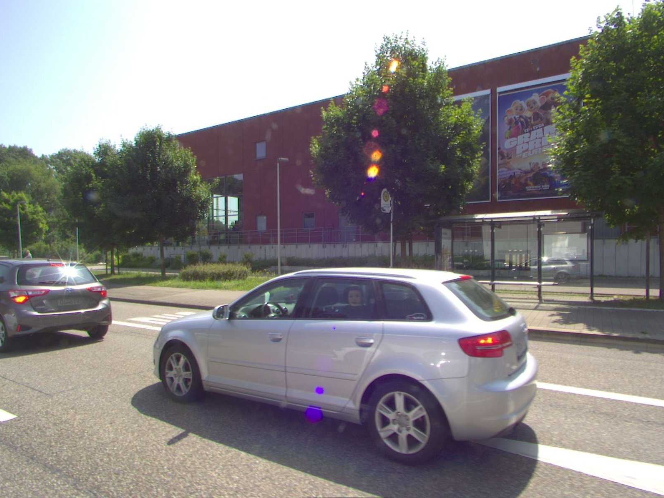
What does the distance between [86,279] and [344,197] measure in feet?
26.6

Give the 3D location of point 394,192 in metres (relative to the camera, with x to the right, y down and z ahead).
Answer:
(2.09, -1.79, 13.44)

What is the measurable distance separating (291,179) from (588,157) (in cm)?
2411

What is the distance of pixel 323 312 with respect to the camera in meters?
4.12

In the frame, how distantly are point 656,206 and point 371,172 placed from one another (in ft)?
24.4

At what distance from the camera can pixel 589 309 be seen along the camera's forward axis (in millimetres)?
9929

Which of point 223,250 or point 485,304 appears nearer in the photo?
point 485,304

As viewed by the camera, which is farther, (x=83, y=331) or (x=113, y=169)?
(x=113, y=169)

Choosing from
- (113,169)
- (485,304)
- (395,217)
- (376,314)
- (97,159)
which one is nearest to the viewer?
(485,304)

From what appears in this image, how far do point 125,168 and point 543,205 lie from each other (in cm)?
2267

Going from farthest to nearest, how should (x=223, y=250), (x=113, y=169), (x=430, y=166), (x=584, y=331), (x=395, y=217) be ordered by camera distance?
(x=223, y=250), (x=113, y=169), (x=395, y=217), (x=430, y=166), (x=584, y=331)

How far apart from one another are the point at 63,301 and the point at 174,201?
15789mm

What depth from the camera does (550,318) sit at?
8.93m

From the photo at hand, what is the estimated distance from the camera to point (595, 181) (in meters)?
10.0

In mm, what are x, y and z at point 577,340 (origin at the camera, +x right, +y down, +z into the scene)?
(4575, 1623, 7399)

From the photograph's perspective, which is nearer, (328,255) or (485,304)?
(485,304)

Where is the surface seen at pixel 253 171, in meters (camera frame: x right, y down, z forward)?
(-6.55, -6.23, 34.47)

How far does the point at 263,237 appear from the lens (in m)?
31.4

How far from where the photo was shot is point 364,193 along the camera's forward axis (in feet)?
44.0

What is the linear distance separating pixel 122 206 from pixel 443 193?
16693 mm

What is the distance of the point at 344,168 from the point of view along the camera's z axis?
1345 centimetres

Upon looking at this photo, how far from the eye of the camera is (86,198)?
82.9 ft

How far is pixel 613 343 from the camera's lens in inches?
280
